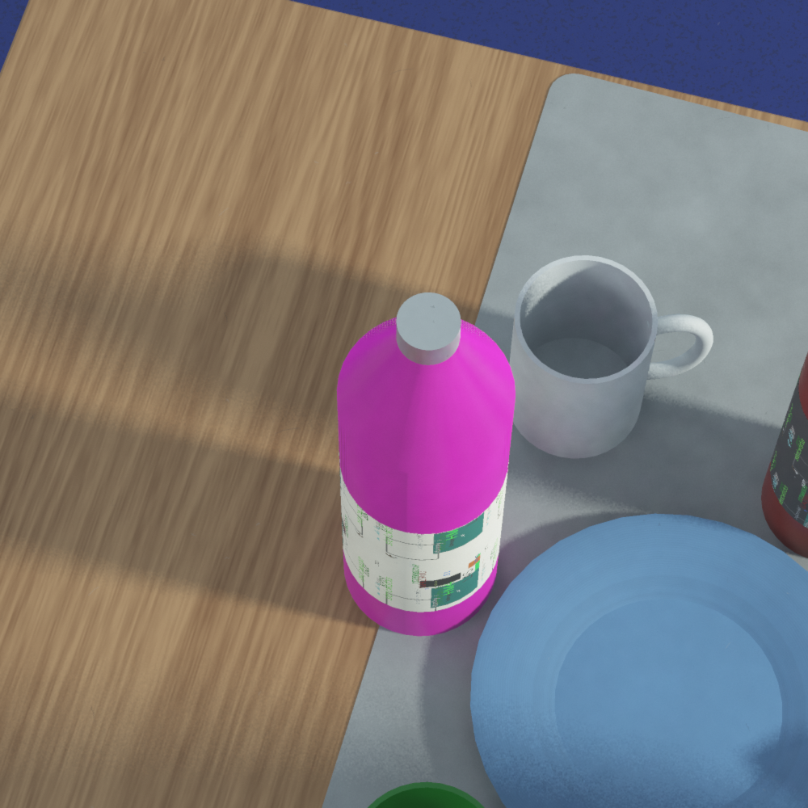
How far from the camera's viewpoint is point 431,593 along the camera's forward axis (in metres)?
1.41

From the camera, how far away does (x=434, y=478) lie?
126.1cm

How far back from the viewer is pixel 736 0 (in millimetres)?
2586

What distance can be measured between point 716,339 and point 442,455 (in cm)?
34.7

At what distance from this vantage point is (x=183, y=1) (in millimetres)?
1645

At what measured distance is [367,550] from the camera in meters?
1.38

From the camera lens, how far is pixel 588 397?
143.6 cm

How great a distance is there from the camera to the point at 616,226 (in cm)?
157.8

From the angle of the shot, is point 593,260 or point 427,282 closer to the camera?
point 593,260

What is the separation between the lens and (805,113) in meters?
2.53

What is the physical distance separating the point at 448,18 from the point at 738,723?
50.07 inches

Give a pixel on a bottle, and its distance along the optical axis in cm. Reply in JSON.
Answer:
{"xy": [423, 466], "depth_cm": 125.3}

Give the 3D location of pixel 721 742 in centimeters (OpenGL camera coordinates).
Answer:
(17.6, -18.8, -143.8)

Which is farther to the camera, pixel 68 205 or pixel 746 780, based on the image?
pixel 68 205

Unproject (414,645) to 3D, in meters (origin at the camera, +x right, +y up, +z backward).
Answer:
(0.006, -0.137, -1.465)

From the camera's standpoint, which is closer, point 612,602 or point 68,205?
point 612,602

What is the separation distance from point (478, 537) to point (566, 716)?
0.14 metres

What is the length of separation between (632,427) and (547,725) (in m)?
0.19
